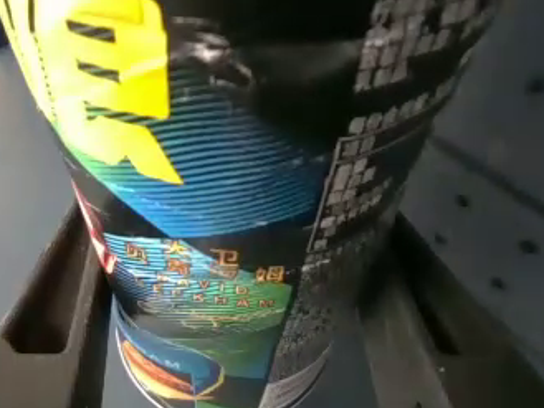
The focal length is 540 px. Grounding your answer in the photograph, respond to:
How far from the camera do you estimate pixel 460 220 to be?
200 millimetres

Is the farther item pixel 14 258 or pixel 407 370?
pixel 14 258

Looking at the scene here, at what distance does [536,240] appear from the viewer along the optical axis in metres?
0.18

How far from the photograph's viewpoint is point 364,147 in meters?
0.07

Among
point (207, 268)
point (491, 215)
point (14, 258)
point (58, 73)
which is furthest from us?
point (14, 258)

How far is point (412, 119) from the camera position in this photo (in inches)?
2.68

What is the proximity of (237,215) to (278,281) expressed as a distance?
19 millimetres

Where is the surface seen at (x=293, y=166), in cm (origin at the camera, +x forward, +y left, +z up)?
(6.6, -0.2, 0.5)

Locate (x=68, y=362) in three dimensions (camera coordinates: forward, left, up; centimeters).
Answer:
(7.9, 3.1, -2.4)

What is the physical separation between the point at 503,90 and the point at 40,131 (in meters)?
0.23

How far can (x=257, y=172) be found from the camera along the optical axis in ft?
0.22

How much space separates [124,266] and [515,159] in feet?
0.43

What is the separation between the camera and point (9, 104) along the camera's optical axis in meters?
0.29

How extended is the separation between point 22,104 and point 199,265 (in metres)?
0.26

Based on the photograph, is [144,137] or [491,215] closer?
[144,137]

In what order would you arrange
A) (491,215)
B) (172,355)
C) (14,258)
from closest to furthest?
(172,355) → (491,215) → (14,258)

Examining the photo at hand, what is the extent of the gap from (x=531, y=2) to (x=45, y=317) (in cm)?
13.7

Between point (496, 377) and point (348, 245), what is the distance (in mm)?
28

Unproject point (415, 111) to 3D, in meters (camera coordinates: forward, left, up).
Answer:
(0.067, -0.017, 0.011)

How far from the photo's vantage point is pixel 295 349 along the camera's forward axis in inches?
4.21

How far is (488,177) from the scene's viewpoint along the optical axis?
0.601 ft

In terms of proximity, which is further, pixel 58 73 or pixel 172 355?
pixel 172 355

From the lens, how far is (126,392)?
20.0cm
